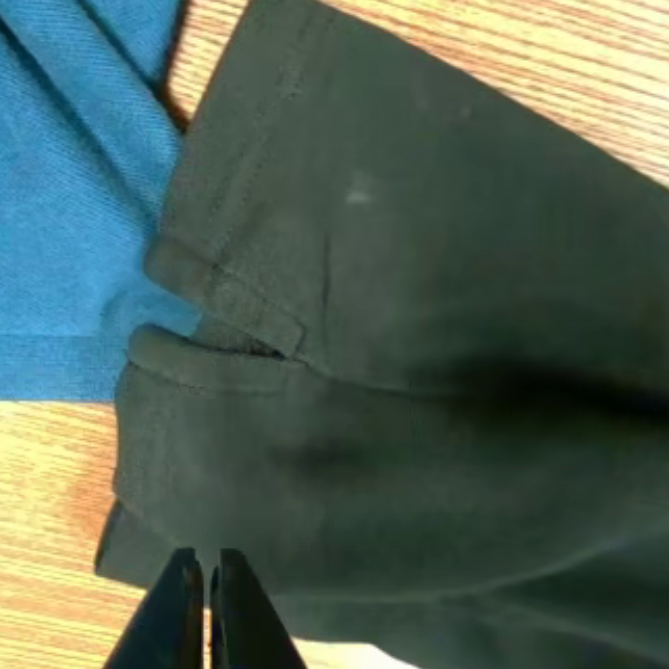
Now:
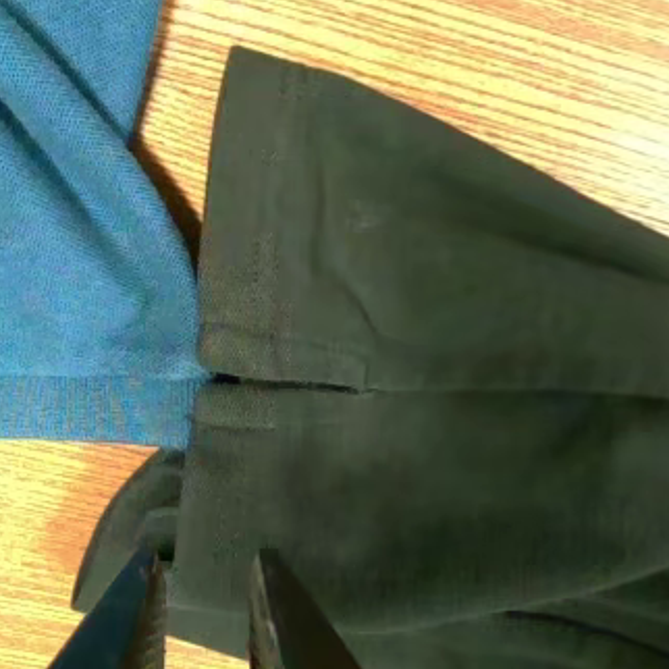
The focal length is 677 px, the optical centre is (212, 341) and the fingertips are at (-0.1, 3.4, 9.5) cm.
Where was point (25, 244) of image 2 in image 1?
[51, 198]
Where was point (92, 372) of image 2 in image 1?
[118, 332]
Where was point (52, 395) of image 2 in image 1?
[76, 356]
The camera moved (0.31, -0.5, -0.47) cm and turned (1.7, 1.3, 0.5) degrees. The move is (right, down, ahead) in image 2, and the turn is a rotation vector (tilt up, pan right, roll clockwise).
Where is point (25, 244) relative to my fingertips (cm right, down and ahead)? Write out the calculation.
Same point in image 1: (51, 198)
Lens distortion: small
Without the rotation = (51, 198) rotated by (-1.7, -1.3, -0.5) degrees = (35, 220)
Shift in y = 220 - 244 = -24 px
Pixels from centre = 220 - 341 = -121 px
Depth = (focal length * move down - pixels from centre * move ahead) / shift = (677 * (-0.5) - (-121) * (-0.47)) / (-24) = (-338.5 - 56.87) / (-24) = -395.37 / (-24) = 16.5 cm
Right of the camera = (x - centre x) * depth / focal length = (25 - 212) * 16.5 / 677 = -4.6 cm
Down from the camera = (y - centre y) * depth / focal length = (244 - 341) * 16.5 / 677 = -2.4 cm
Offset = (right, down, depth) - fingertips = (-4.6, -2.4, 16.5) - (-0.1, 3.4, 9.5) = (-4.5, -5.8, 7.0) cm
Between the fingers? no
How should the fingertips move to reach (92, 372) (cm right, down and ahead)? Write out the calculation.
Same point in image 1: (118, 332)
Lens distortion: small
Without the rotation = (118, 332) rotated by (-1.7, -1.3, -0.5) degrees = (102, 353)
Shift in y = 353 - 372 = -19 px
Pixels from centre = 353 - 341 = 12 px
Depth = (focal length * move down - pixels from centre * move ahead) / shift = (677 * (-0.5) - 12 * (-0.47)) / (-19) = (-338.5 - (-5.64)) / (-19) = -332.86 / (-19) = 17.5 cm
Right of the camera = (x - centre x) * depth / focal length = (92 - 212) * 17.5 / 677 = -3.1 cm
Down from the camera = (y - centre y) * depth / focal length = (372 - 341) * 17.5 / 677 = 0.8 cm
Offset = (right, down, depth) - fingertips = (-3.1, 0.8, 17.5) - (-0.1, 3.4, 9.5) = (-3.0, -2.6, 8.0) cm
Between the fingers? no
